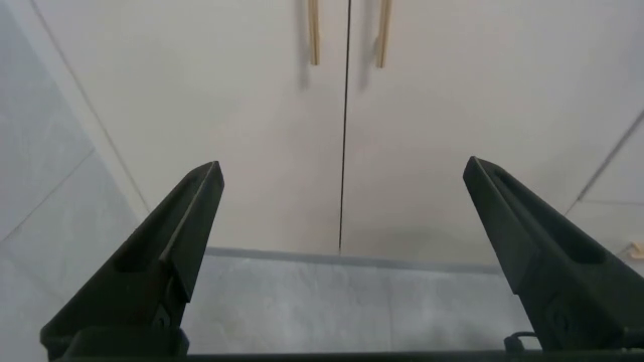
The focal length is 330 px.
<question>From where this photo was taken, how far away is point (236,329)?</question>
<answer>In camera coordinates, point (236,329) has a depth of 27 in.</answer>
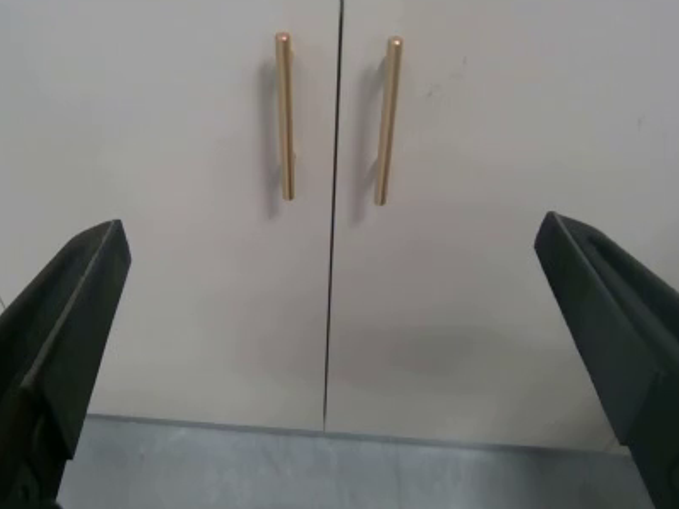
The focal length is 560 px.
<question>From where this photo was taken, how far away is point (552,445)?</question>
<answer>In camera coordinates, point (552,445) has a depth of 30 in.</answer>
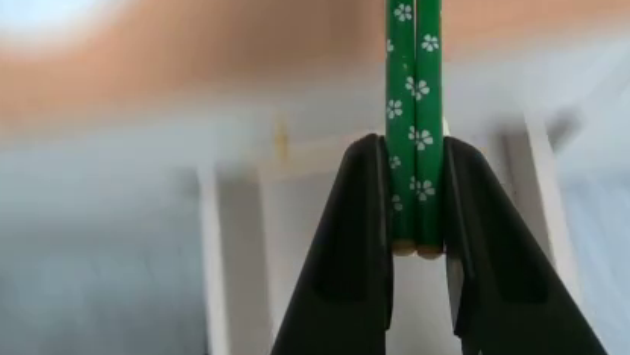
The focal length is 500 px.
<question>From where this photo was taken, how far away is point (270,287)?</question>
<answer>In camera coordinates, point (270,287) has a depth of 25 in.</answer>
